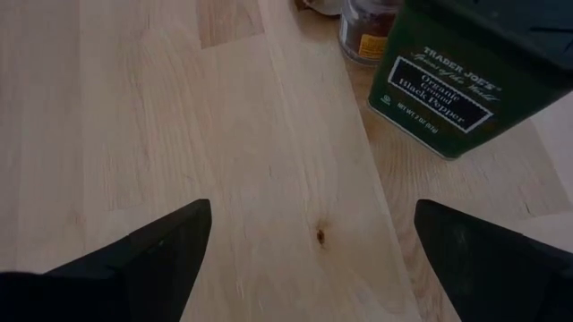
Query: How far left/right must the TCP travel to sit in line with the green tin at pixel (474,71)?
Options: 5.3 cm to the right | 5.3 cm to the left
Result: 5.3 cm to the right
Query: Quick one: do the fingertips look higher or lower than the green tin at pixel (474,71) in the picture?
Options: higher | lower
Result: lower
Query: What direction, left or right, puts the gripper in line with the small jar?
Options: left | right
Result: right
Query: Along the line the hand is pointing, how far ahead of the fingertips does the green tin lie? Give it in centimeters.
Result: 0.6 cm.
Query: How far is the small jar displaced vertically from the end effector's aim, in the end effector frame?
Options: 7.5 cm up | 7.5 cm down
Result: 7.5 cm up
